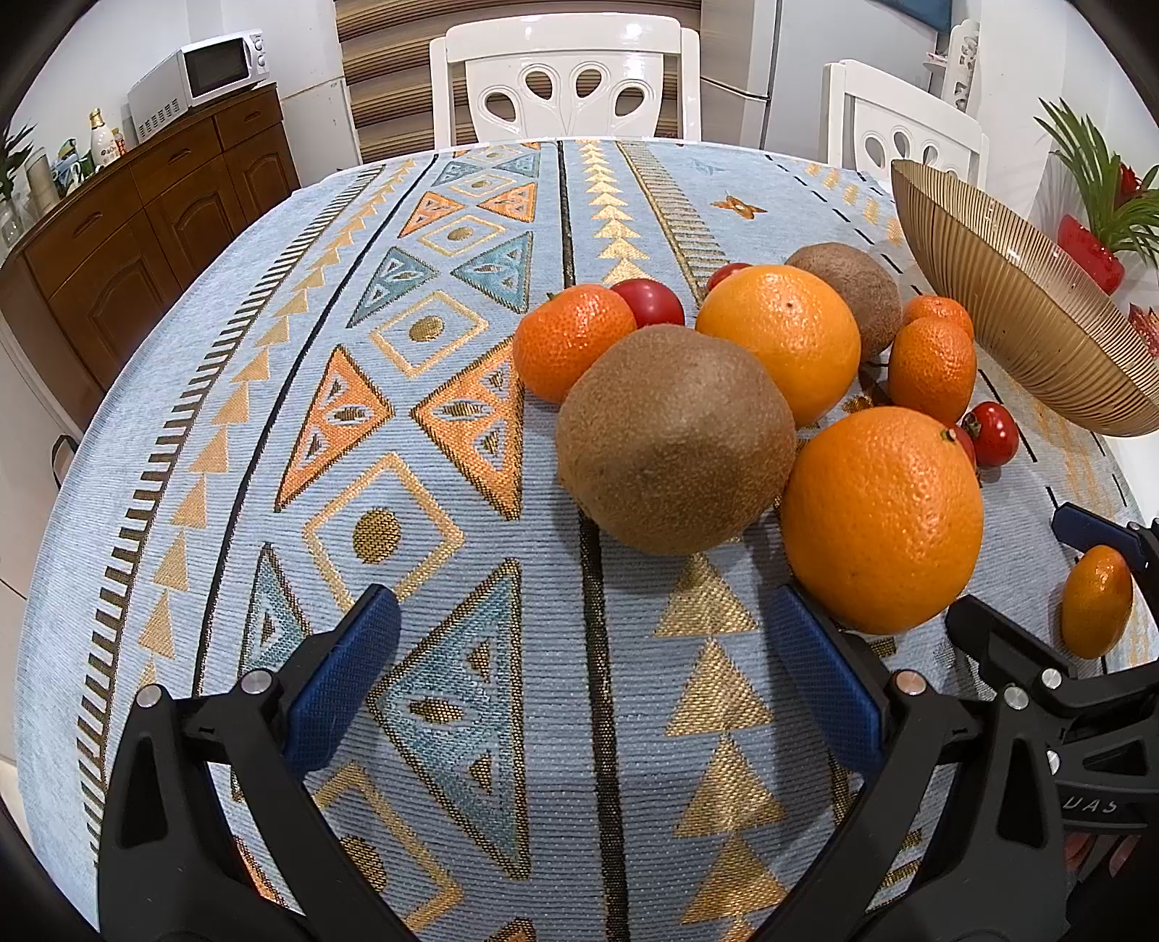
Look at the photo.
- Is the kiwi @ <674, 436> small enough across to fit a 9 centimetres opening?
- Yes.
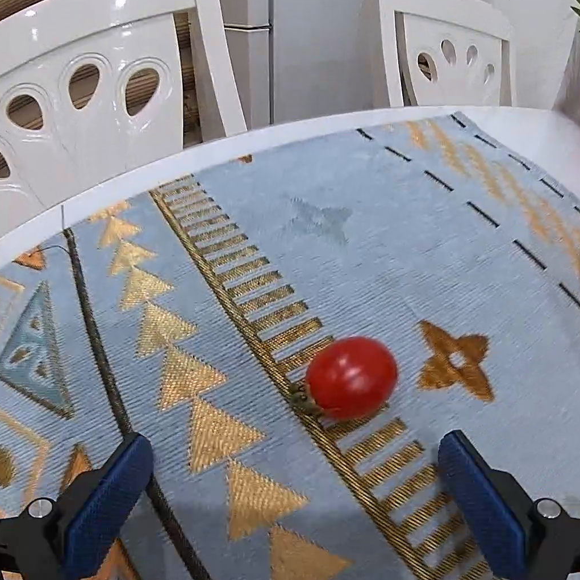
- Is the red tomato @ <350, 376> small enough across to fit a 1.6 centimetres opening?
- No.
